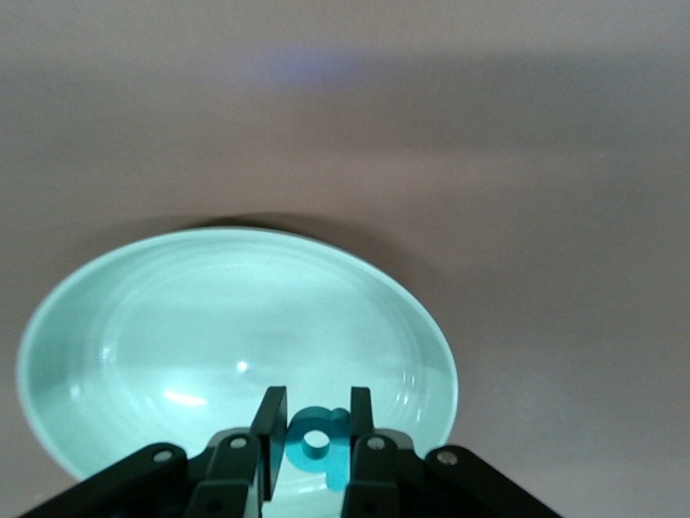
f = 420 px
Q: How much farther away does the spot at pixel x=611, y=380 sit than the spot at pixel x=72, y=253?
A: 2.1 inches farther.
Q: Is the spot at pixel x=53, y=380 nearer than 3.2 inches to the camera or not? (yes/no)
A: No.
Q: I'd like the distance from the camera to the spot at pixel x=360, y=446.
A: It's roughly 4.6 inches from the lens.
